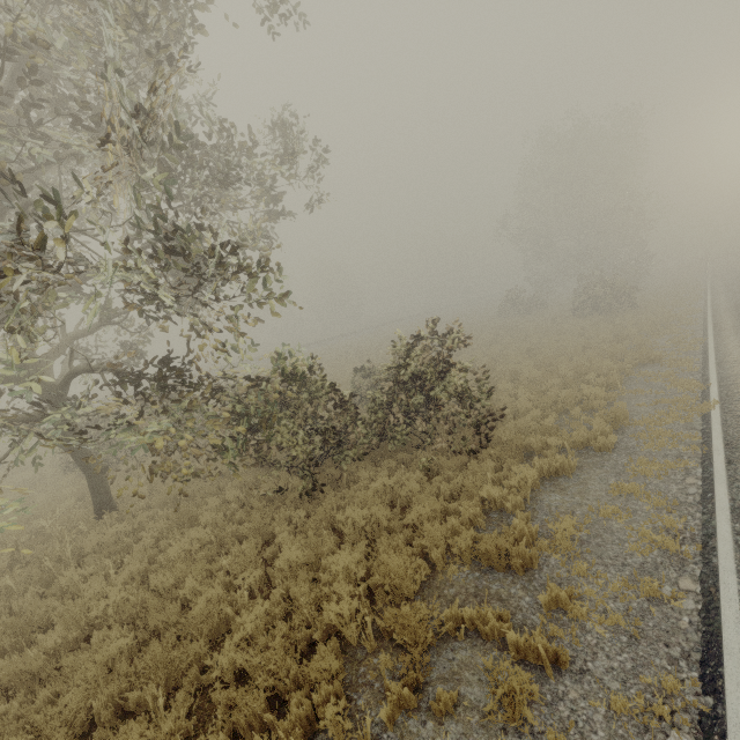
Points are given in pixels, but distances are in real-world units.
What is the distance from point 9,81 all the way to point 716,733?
14.2 m

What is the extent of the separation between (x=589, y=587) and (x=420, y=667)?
8.97 feet

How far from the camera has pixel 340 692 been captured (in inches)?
173

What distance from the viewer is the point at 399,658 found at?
14.6 ft

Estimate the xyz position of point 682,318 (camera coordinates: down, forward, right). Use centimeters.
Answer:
(-297, 2138, 1807)

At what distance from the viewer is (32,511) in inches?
436

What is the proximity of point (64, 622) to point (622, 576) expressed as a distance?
8.81 metres

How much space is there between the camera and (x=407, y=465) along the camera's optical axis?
10.5 metres

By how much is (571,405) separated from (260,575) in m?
10.1

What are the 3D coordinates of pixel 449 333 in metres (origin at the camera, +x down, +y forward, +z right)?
(-1.02, 10.34, 2.21)

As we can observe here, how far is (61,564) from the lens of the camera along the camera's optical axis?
8203 mm

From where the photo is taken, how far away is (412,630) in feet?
15.7

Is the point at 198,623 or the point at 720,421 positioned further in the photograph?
the point at 720,421

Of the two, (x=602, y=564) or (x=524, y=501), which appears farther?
(x=524, y=501)

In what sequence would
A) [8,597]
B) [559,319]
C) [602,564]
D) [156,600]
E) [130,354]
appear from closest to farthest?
1. [602,564]
2. [156,600]
3. [130,354]
4. [8,597]
5. [559,319]

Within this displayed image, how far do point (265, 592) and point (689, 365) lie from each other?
15764 mm

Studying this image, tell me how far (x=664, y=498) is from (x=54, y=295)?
11.1 m

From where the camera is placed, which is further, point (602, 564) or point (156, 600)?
point (156, 600)

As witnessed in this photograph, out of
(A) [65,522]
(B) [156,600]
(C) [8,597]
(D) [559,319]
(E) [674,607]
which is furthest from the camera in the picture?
(D) [559,319]

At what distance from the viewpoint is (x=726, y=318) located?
1905 cm
